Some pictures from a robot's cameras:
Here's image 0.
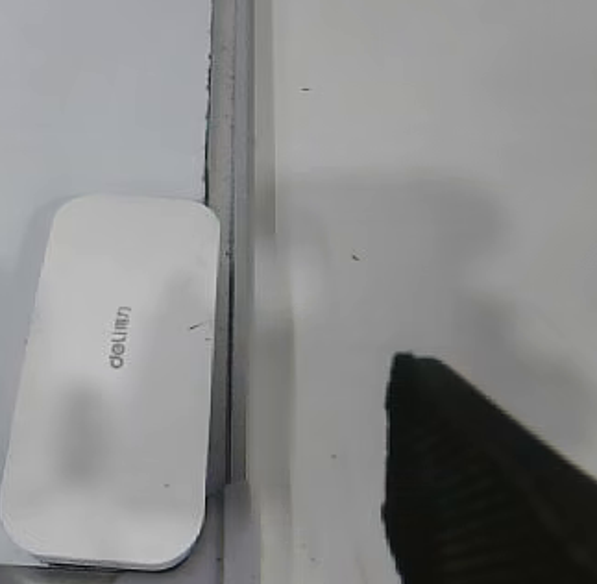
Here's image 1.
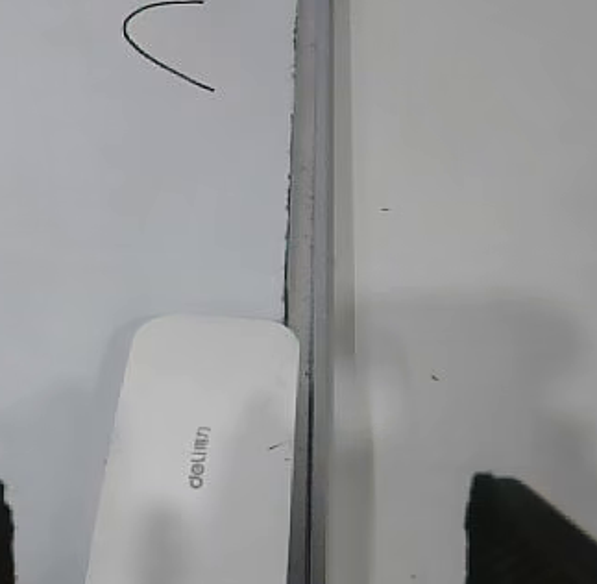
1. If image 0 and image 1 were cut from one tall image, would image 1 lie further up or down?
Up.
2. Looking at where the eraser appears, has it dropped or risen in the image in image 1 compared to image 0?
Dropped.
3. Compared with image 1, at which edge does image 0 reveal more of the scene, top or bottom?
Bottom.
